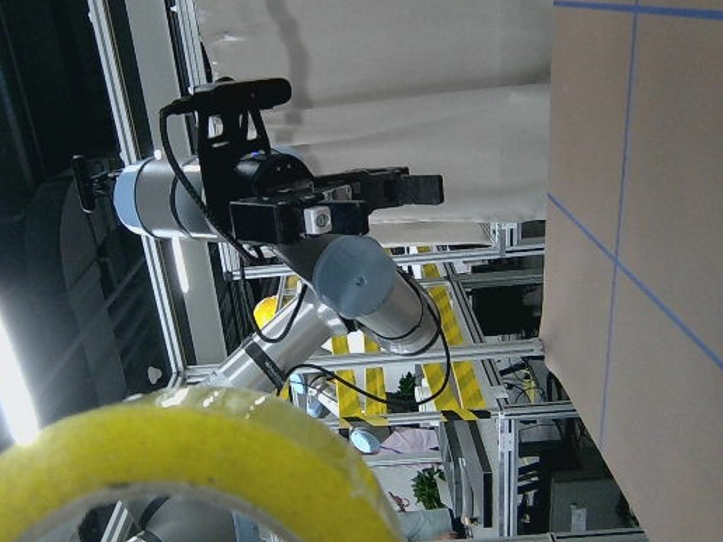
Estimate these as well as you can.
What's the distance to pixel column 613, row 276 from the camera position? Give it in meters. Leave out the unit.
1.142

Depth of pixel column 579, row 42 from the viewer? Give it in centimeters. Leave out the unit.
120.7

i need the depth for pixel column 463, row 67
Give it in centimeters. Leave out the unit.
192.5

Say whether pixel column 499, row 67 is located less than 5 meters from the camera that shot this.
Yes

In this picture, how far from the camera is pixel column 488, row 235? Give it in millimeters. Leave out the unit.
2230

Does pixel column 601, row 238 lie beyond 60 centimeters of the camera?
Yes

